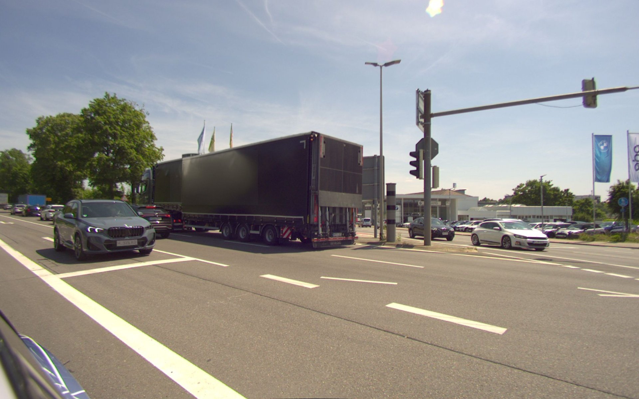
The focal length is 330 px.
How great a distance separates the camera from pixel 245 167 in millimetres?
13994

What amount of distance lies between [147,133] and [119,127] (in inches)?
178

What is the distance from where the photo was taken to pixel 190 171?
17.3 metres

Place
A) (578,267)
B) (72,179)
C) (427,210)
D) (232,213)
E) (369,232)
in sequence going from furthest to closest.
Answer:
(72,179)
(232,213)
(427,210)
(369,232)
(578,267)

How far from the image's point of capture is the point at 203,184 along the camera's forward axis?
16.3 m

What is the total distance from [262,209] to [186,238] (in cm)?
492

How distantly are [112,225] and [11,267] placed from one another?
90.4 inches

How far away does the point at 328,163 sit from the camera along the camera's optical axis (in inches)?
424

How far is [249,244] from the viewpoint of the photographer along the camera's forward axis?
13.3 meters

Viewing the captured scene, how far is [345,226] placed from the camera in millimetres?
11106

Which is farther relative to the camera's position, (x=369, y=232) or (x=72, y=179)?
(x=72, y=179)

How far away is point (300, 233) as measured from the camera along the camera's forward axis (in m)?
12.1

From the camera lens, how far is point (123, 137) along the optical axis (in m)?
45.9

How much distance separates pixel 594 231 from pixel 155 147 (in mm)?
53340

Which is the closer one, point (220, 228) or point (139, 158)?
point (220, 228)

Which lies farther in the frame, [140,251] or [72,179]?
[72,179]

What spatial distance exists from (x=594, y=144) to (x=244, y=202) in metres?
27.4

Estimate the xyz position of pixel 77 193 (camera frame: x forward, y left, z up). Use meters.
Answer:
(64.16, 45.83, 0.90)

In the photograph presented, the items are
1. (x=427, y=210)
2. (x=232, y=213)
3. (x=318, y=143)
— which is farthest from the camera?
(x=232, y=213)

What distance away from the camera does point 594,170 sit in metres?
25.4

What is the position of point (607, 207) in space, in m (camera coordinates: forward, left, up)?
(26.22, -23.10, -0.70)

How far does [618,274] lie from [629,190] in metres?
24.3

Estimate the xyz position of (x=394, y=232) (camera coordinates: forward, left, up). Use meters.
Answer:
(14.25, -3.43, -1.43)
